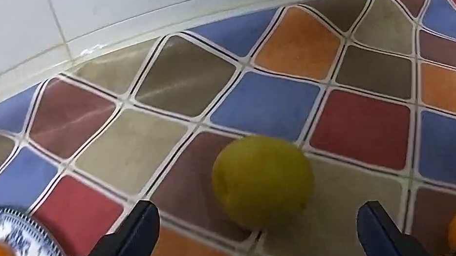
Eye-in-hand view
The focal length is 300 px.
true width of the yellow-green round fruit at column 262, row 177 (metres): 0.048
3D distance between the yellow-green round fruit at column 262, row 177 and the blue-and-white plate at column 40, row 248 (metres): 0.142
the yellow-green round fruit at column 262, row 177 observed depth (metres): 0.133
